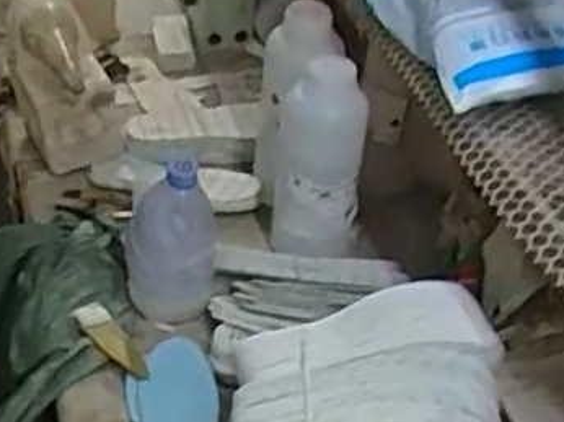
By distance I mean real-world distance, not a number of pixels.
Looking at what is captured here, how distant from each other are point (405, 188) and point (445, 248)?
0.135 m

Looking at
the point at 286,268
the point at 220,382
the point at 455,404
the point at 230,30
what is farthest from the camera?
the point at 230,30

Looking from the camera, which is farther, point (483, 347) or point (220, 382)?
point (220, 382)

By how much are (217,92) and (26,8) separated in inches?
13.58

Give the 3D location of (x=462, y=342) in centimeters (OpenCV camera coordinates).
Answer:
(15.8, 11.7, 86.9)

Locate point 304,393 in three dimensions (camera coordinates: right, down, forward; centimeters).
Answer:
(1.9, 15.9, 84.7)

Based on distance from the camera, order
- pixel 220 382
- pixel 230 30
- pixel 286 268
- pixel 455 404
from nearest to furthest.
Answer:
pixel 455 404, pixel 220 382, pixel 286 268, pixel 230 30

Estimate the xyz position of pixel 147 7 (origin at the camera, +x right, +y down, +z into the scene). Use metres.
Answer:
(-0.224, -0.334, 1.657)

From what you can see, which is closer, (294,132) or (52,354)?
(52,354)

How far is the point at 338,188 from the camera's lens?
109.4 centimetres

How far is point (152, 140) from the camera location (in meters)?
1.296

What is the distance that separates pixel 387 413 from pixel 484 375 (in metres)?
0.103

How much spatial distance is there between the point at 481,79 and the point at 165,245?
35.8 cm

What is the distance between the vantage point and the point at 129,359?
39.04 inches

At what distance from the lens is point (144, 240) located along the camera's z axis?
1012 mm

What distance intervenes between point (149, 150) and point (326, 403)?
1.835 feet

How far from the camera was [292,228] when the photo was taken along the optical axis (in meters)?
1.148

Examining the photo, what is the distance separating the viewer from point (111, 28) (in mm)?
1516

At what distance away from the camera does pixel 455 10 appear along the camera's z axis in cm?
88.9

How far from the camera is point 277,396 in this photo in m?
0.851

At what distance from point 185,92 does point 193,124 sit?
0.113m

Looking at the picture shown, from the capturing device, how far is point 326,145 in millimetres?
1094

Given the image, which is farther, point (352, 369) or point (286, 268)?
point (286, 268)
